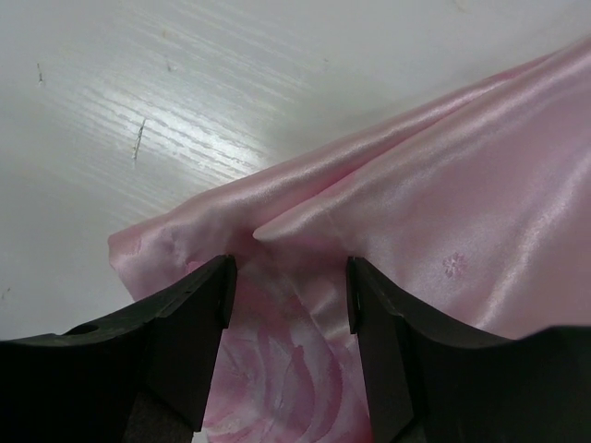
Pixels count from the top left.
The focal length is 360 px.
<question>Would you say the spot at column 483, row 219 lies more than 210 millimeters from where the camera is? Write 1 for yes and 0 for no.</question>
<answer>0</answer>
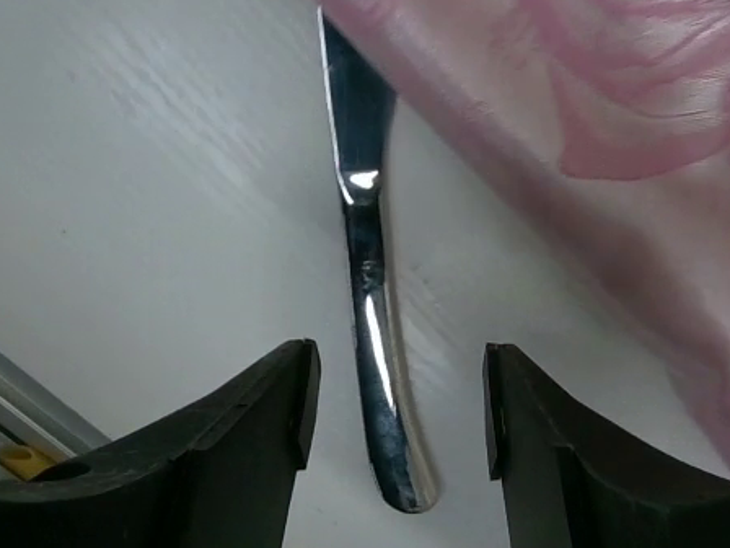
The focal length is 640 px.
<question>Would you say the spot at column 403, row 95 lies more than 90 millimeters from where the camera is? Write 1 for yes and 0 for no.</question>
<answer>1</answer>
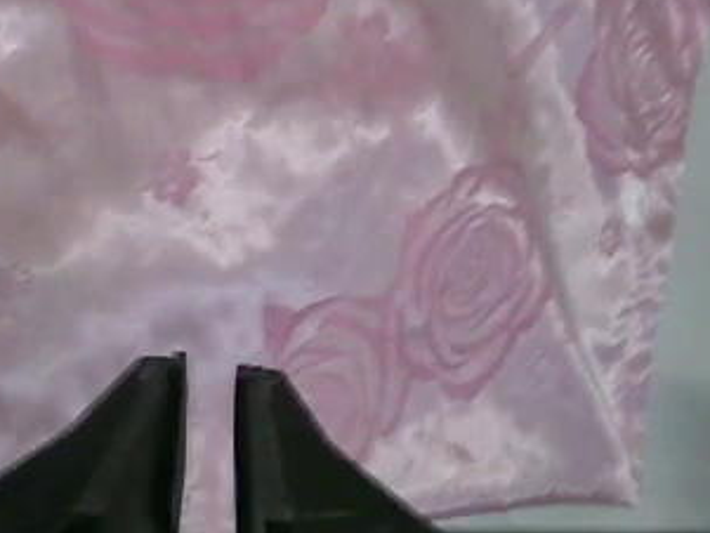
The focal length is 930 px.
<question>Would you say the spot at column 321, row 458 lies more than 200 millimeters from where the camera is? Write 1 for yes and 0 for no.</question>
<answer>0</answer>
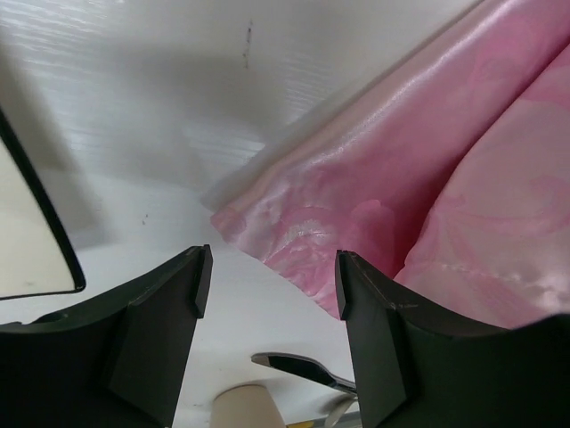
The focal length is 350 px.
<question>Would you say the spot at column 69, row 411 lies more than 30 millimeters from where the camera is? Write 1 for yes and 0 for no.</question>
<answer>1</answer>
